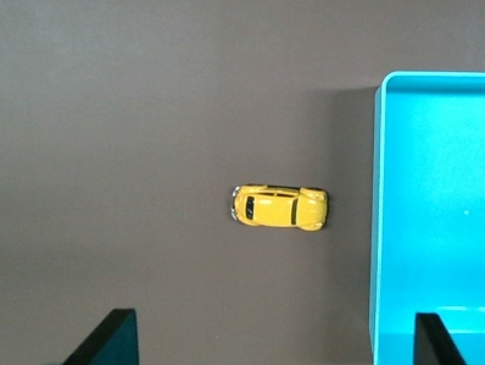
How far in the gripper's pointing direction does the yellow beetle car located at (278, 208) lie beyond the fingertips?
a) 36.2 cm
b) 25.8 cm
a)

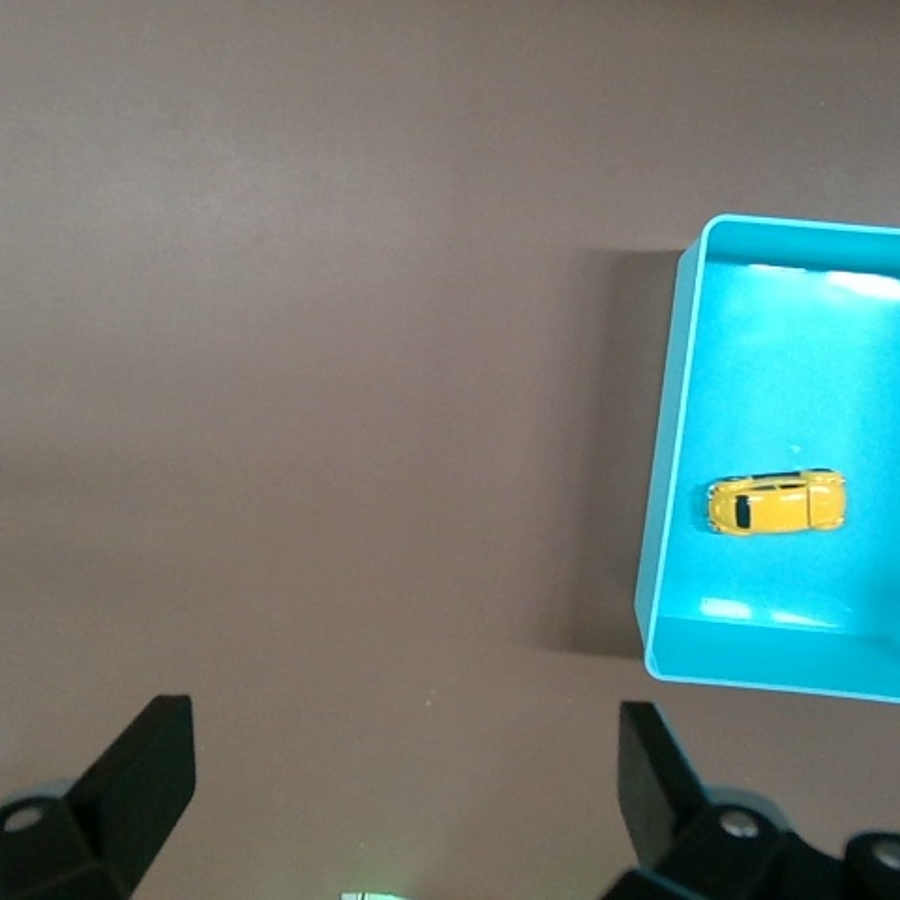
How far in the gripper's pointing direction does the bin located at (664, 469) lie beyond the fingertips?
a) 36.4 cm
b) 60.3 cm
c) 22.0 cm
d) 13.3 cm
a)

